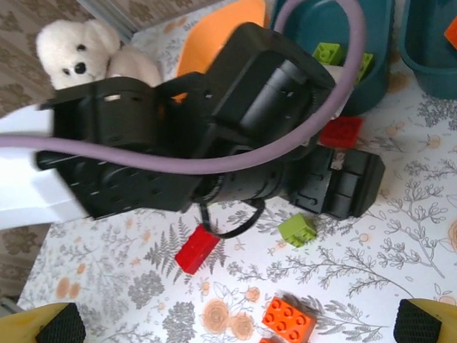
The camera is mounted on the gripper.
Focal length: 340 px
**If you crop this photo a little at a time from the bottom edge, which of the long lime green brick at x=297, y=231 or the small lime green brick at x=330, y=54 gets cut off first?**
the long lime green brick

**Would the small lime green brick at x=330, y=54 have to move rightward in the picture to reach its centre?**
no

**After a quarter turn clockwise of the image, which of the long lime green brick at x=297, y=231 or the small lime green brick at x=330, y=54 lies closer to the left edge?**
the long lime green brick

**After giving the photo a quarter turn to the right, is the gripper below or above the long lime green brick at x=297, y=231?**
above

